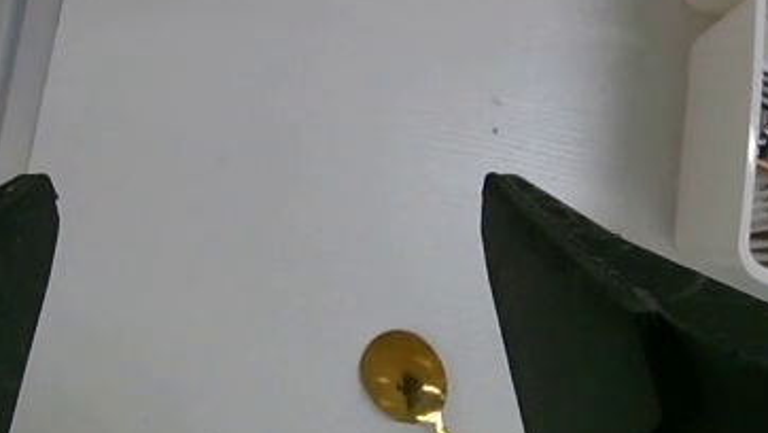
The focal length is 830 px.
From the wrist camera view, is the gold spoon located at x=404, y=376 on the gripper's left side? No.
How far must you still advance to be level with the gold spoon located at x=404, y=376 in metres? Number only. 0.08
